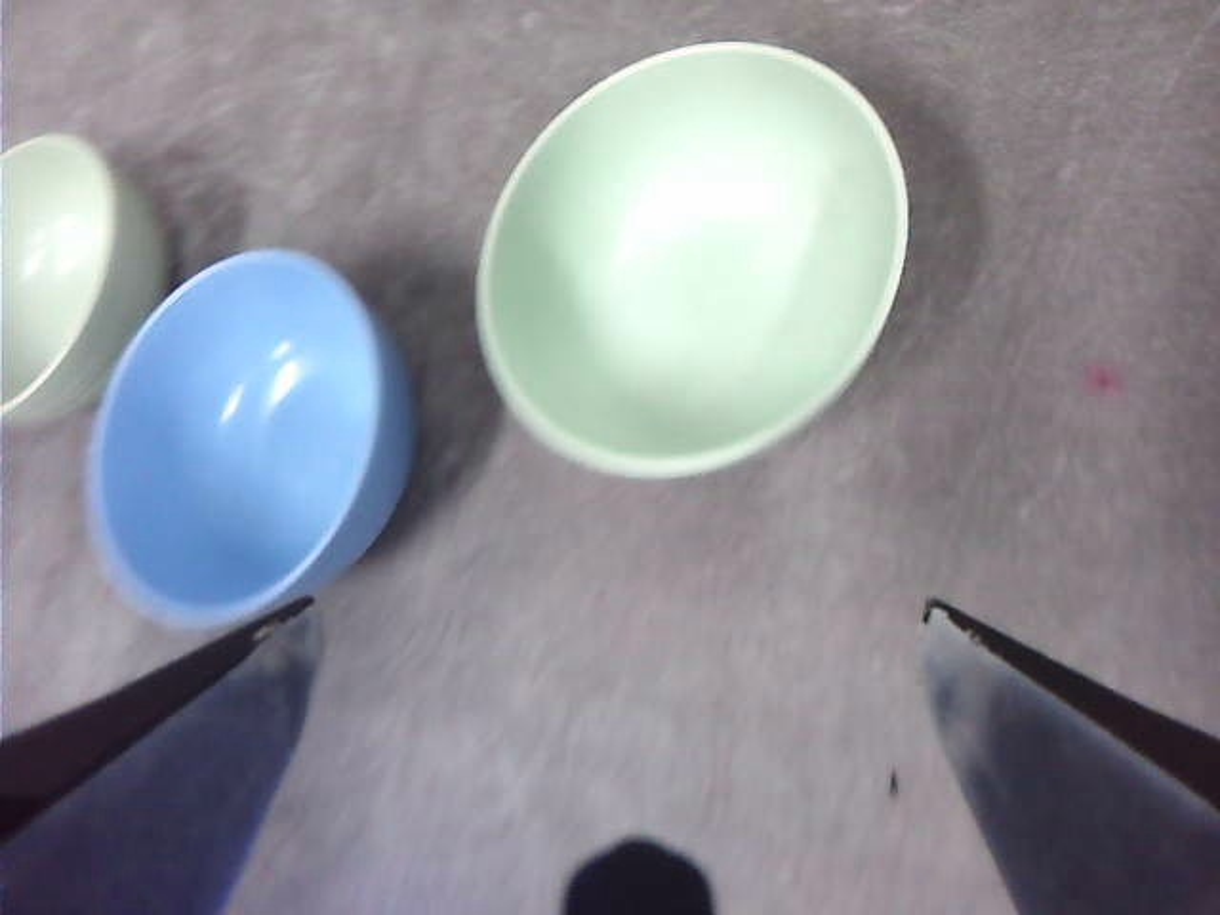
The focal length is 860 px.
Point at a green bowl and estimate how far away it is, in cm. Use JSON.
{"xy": [691, 258], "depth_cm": 31.7}
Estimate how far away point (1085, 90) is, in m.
0.28
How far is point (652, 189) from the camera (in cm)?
31.2
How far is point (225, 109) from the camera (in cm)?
43.8
